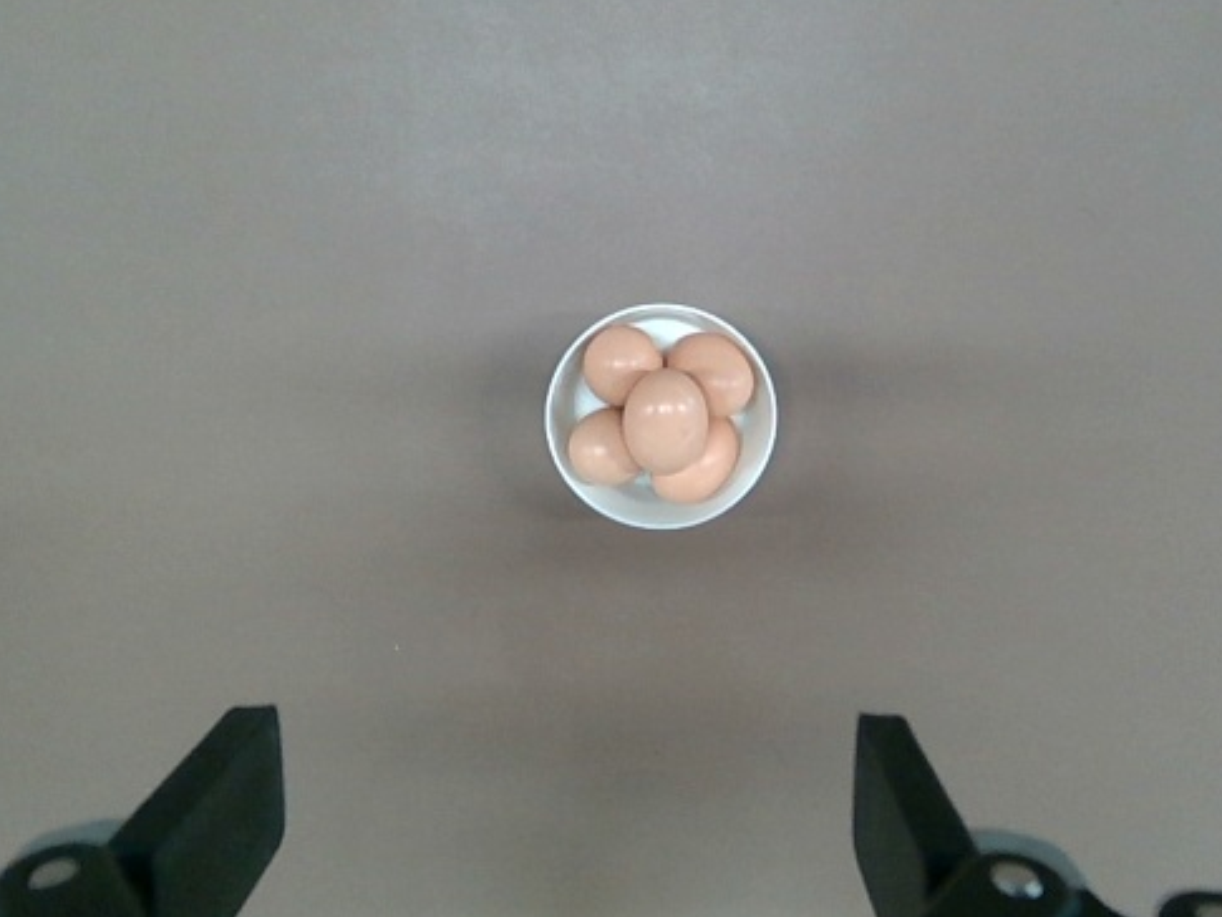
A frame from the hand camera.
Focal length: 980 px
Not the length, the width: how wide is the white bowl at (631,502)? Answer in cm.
12.0

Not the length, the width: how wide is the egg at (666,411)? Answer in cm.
4.2

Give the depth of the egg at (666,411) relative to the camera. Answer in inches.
18.8

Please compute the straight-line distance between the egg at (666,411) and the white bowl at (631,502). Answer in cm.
6.8

